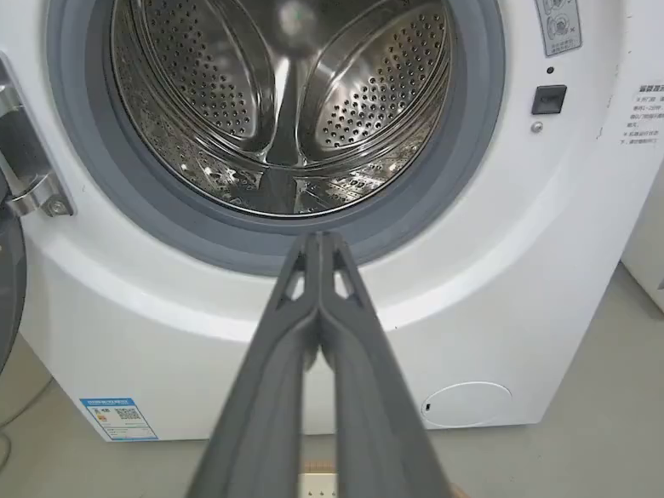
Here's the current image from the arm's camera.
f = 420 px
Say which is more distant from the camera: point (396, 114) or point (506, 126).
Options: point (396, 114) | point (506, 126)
point (396, 114)
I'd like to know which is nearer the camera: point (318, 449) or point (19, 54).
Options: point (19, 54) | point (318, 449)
point (19, 54)
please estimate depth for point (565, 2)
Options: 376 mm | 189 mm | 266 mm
266 mm
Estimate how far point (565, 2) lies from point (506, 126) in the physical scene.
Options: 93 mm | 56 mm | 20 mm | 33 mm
93 mm
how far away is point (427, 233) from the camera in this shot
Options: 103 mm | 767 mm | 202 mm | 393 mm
393 mm
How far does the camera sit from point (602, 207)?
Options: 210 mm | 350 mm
350 mm
